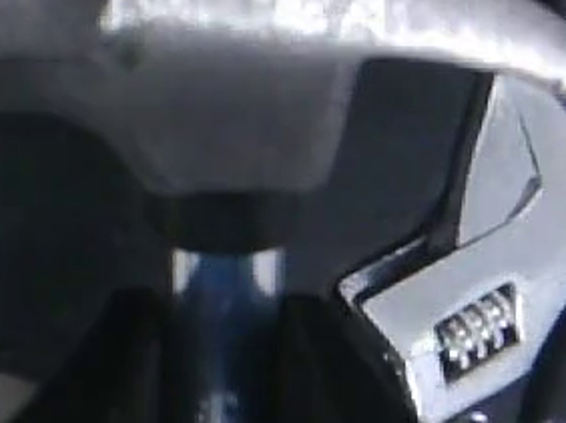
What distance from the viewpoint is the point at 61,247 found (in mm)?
131

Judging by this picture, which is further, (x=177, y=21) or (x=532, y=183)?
(x=532, y=183)

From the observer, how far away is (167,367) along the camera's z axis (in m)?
0.108

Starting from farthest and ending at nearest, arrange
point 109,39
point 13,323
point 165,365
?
point 13,323
point 165,365
point 109,39

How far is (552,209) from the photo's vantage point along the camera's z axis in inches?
6.67

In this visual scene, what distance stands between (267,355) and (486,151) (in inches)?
2.65

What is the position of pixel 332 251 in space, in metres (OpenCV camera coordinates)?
(0.008, 0.006, 0.157)

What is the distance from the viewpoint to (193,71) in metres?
0.089

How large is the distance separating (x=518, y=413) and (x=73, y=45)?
5.04 inches

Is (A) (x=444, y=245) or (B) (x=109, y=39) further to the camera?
(A) (x=444, y=245)

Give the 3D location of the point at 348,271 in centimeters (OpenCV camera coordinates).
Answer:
(1.0, 0.9, 15.9)

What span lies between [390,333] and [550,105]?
45mm

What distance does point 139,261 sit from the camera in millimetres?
137

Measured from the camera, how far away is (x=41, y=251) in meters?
0.130

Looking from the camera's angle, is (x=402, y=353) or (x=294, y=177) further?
(x=402, y=353)

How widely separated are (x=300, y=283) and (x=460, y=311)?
0.030 m

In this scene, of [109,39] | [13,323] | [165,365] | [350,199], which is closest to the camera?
[109,39]

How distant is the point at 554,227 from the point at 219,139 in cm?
9.3

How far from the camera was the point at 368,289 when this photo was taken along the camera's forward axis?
16.2 cm

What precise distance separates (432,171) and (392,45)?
6.8 centimetres

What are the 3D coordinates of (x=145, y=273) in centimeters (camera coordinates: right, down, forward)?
(-1.9, 0.9, 13.8)

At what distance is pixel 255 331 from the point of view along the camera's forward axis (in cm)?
10.6

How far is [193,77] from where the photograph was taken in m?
0.090
